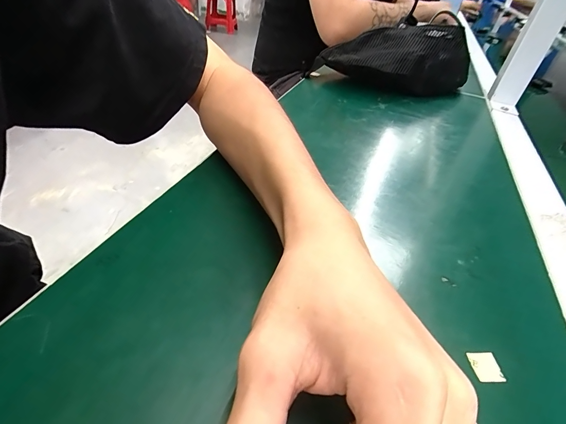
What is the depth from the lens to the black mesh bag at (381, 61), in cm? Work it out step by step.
Opposite edges: (314, 61), (470, 60)
True span across the view ≈ 25.6 cm
Span in the image = √((470 − 314)² + (61 − 60)²) = 156 px
Focal length ≈ 320 px
Distance = focal length × true span / span in the image = 320 × 25.6 / 156 = 52.5 cm
